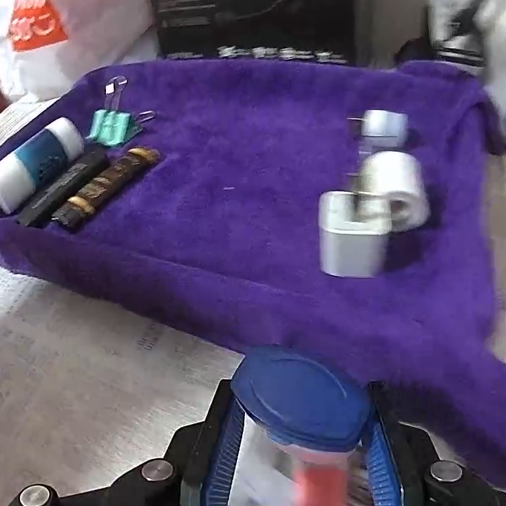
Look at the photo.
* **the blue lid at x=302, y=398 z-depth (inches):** 3.9
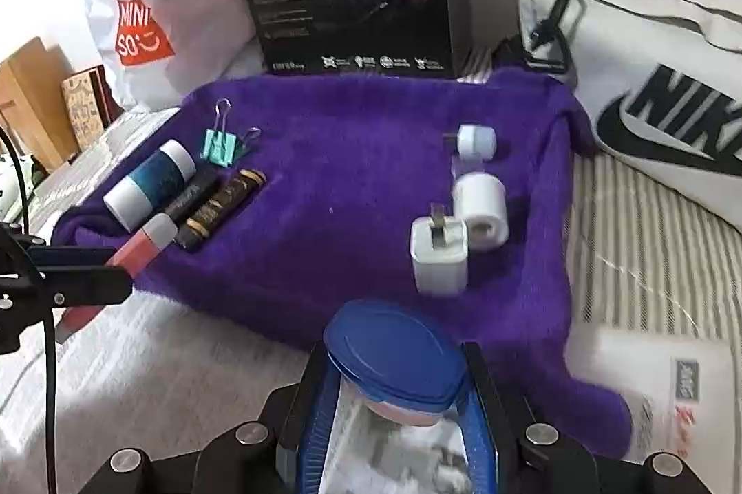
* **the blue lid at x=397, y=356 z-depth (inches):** 3.9
